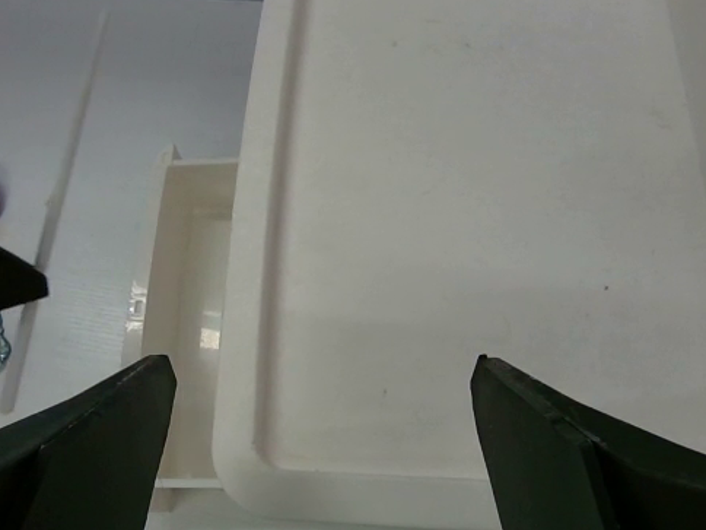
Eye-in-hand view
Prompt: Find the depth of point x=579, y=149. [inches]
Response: Looks like 9in.

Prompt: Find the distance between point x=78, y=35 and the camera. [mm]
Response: It's roughly 592mm from the lens.

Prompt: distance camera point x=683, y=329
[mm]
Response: The camera is 202mm from point x=683, y=329.

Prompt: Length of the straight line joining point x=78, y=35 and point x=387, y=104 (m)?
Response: Close to 0.49m.

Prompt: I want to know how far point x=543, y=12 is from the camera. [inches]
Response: It's about 10in away.

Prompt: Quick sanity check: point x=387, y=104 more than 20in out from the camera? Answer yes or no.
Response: No.

